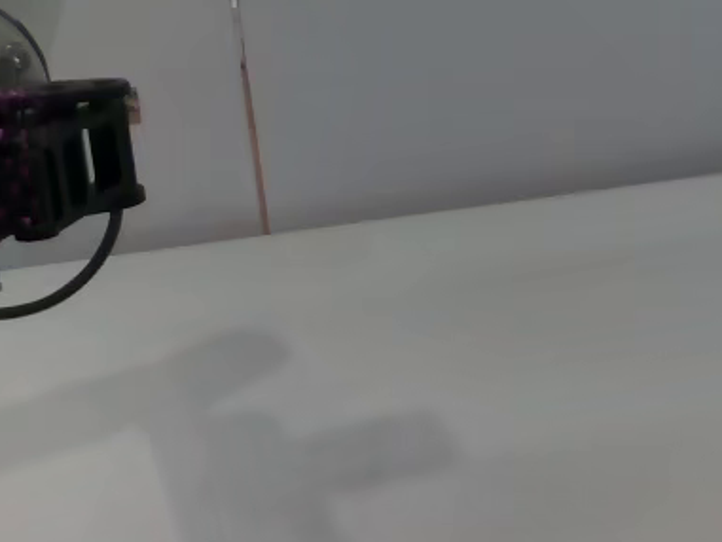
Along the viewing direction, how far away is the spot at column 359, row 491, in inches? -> 21.6 inches
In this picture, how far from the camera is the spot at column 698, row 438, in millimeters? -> 566 millimeters
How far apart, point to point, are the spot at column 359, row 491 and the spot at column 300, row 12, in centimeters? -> 35.6 centimeters
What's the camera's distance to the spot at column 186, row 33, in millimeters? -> 764 millimeters
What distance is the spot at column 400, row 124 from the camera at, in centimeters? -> 81.7 centimeters
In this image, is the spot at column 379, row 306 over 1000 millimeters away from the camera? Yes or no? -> no
